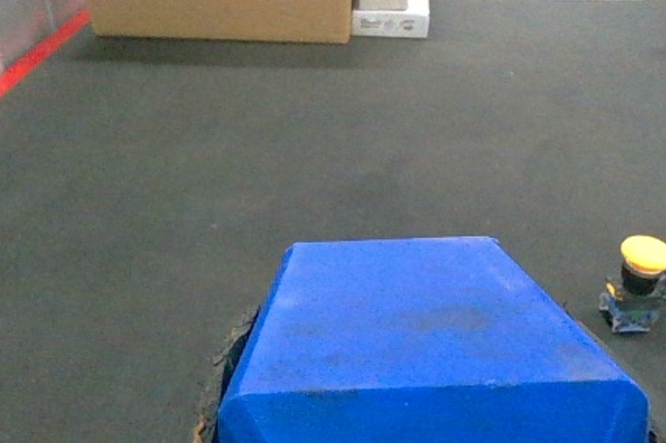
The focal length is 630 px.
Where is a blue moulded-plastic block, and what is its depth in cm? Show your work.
Position in the image: (417, 411)
Edge pixels: (224, 398), (644, 398)
Apparent size = 644 − 224 = 420 px
True size ≈ 4.7 cm
Distance from the camera = focal length × true size ÷ apparent size = 630 × 4.7 ÷ 420 = 7.0 cm
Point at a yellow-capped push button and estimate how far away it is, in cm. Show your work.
Position in the image: (648, 257)
Edge pixels: (648, 237), (648, 277)
Apparent size = 277 − 237 = 40 px
True size ≈ 3.3 cm
Distance from the camera = focal length × true size ÷ apparent size = 630 × 3.3 ÷ 40 = 52.0 cm
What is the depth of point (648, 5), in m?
1.386
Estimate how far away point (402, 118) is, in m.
0.875
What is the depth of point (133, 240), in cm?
63.3
